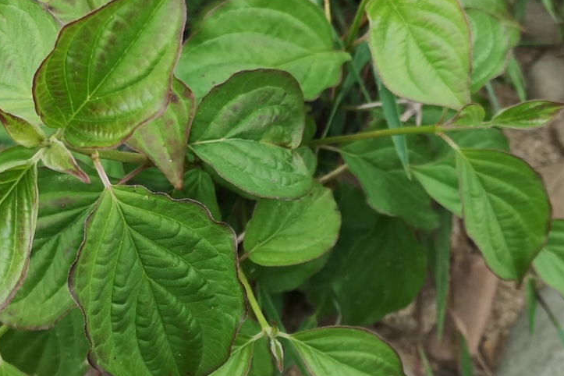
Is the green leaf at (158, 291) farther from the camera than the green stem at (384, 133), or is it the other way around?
the green stem
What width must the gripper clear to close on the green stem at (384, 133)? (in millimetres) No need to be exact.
around 3 millimetres
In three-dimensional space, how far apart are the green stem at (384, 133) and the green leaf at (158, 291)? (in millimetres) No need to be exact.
around 124 millimetres
